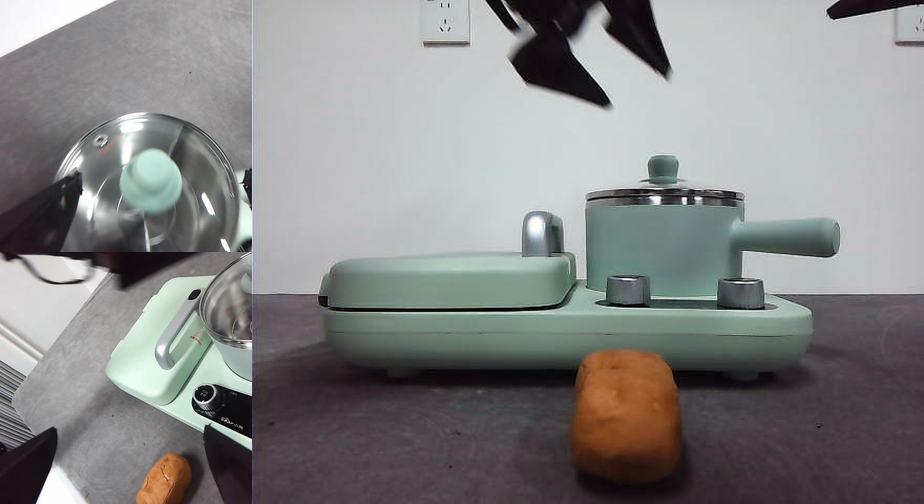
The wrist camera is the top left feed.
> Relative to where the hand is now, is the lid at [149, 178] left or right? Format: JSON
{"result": "left"}
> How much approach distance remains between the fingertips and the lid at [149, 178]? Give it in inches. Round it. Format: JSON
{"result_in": 2}
